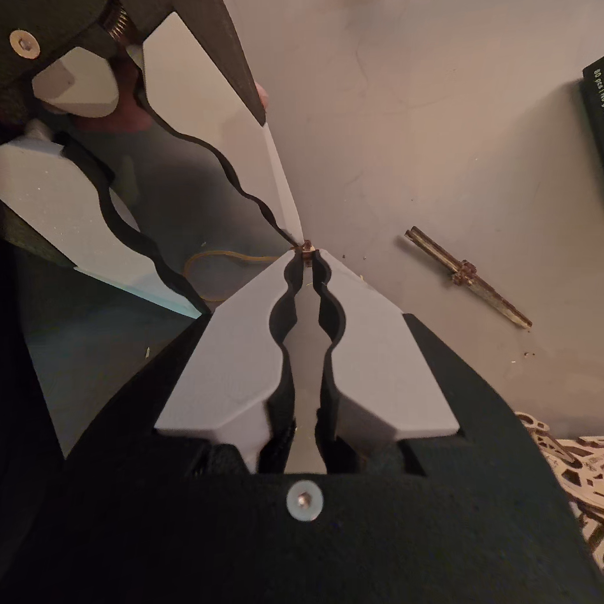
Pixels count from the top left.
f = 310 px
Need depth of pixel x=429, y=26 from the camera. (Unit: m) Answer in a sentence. Measured from the camera, pixel x=429, y=26 is 0.175 meters away.
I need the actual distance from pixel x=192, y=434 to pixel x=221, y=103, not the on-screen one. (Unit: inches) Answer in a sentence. The straight-line distance between pixel x=192, y=434 and pixel x=221, y=103 is 4.1 inches.
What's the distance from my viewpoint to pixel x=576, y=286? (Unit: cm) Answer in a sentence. Pixel x=576, y=286 sits 18.5 centimeters from the camera.
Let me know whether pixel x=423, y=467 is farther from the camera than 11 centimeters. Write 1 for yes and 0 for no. 0
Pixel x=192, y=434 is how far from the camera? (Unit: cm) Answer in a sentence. Looking through the camera, pixel x=192, y=434 is about 6.5 centimeters away.
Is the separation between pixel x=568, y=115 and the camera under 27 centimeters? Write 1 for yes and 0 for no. 1
